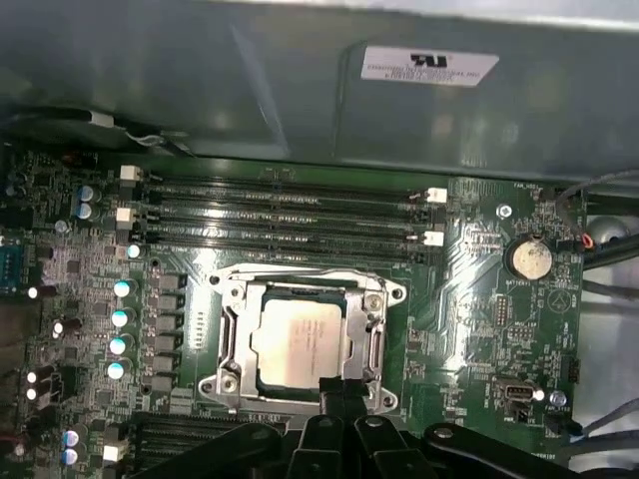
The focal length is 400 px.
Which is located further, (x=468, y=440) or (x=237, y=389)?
(x=237, y=389)

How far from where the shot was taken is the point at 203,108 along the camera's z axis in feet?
0.481

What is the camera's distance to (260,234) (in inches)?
8.14

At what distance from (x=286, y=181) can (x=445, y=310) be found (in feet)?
0.355

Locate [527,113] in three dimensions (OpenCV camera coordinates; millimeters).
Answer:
(63, -40, 119)

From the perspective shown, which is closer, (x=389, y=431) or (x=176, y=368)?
(x=389, y=431)

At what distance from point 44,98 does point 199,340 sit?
5.06 inches

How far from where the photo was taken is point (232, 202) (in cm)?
20.7

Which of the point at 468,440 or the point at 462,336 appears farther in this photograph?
the point at 462,336

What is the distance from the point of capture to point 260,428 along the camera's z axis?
0.110 metres

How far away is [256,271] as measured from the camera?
0.206 metres

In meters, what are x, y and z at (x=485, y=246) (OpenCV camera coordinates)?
(0.088, 0.001, 0.208)

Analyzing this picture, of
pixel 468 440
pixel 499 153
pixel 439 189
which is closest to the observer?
pixel 468 440

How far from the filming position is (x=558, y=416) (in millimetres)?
206

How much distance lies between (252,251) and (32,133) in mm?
116

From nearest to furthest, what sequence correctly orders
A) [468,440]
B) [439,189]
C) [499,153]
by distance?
[468,440] → [499,153] → [439,189]

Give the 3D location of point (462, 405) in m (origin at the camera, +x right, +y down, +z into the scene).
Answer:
(0.076, 0.085, 0.207)

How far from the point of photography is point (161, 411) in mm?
208

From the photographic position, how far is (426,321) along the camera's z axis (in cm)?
20.8

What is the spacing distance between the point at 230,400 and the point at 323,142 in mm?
140

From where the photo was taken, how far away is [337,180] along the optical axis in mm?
206

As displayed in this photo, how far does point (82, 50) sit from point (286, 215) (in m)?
0.118

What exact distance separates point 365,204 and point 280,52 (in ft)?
0.394
